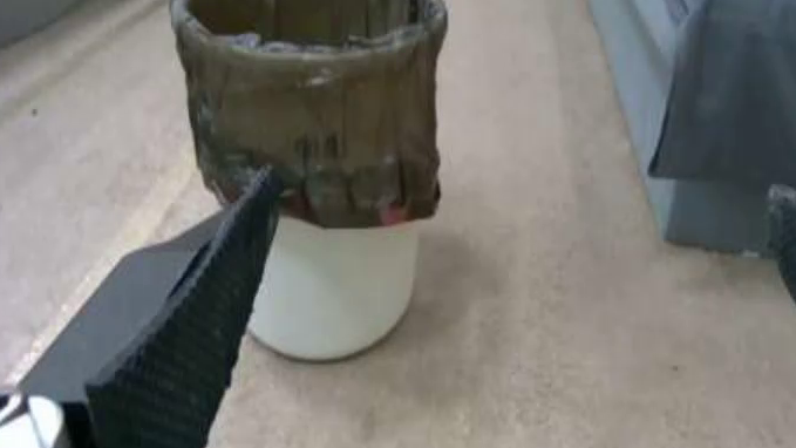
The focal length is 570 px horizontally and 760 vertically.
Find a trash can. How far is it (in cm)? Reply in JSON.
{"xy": [306, 58], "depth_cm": 45.4}
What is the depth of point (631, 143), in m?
1.002
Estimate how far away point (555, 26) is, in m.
1.432
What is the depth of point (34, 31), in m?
1.145
